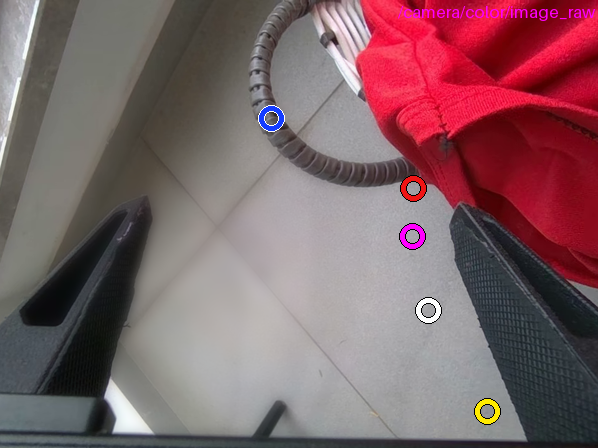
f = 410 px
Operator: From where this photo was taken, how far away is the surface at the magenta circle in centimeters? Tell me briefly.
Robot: The depth is 60.8 centimetres.
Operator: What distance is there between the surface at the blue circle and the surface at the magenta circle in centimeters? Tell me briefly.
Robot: Straight line: 45.2 centimetres.
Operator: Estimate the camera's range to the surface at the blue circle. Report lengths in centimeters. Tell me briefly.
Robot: Approximately 19.8 centimetres.
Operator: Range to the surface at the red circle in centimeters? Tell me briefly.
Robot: It's about 58.7 centimetres away.
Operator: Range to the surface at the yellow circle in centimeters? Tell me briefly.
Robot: Somewhere near 65.7 centimetres.
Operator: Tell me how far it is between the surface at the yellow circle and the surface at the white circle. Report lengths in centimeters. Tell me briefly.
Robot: About 19.1 centimetres apart.
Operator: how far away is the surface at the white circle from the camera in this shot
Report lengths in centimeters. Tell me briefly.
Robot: Its depth is about 63.9 centimetres.
